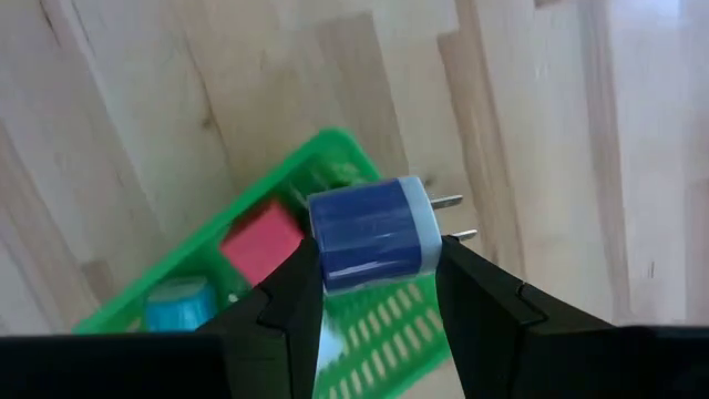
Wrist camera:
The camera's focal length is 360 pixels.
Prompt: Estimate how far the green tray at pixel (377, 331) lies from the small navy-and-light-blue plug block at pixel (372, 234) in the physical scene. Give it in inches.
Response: 4.2 in

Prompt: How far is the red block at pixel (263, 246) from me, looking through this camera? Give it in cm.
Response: 16.0 cm

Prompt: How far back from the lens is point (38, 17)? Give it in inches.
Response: 6.1 in

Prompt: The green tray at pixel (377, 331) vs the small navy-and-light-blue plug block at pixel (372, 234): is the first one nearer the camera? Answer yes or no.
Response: no

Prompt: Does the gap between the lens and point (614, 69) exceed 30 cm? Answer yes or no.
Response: no

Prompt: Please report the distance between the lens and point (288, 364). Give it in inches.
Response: 2.4 in

